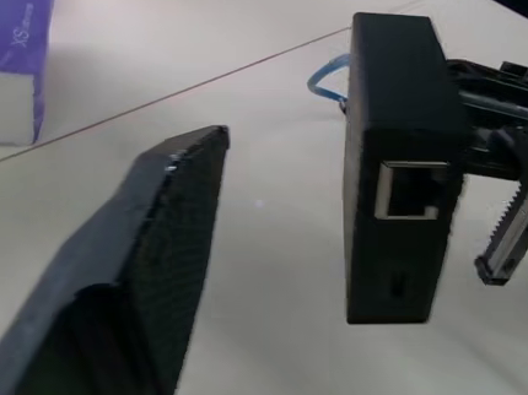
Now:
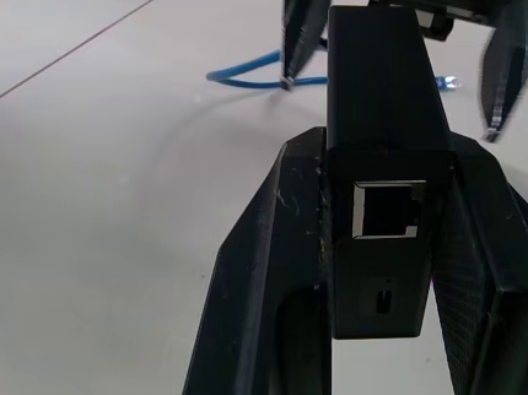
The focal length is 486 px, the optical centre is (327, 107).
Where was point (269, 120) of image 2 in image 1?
hidden
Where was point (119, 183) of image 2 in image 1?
[256, 201]
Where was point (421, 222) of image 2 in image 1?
on the gripper
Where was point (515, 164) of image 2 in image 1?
out of view
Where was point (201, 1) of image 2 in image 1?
hidden
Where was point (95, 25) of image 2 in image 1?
[268, 48]
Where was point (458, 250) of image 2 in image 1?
on the gripper
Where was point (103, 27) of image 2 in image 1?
[275, 52]
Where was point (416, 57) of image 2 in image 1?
on the gripper
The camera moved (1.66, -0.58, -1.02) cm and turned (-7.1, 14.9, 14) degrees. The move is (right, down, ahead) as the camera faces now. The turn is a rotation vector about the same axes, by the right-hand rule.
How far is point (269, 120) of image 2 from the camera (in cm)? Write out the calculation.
Same point in image 1: hidden, so can't triangulate
Depth by eye ≈ 33.1 cm
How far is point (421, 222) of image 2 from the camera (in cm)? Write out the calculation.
Same point in image 1: it moves with the camera, so can't triangulate
Depth by eye ≈ 8.0 cm
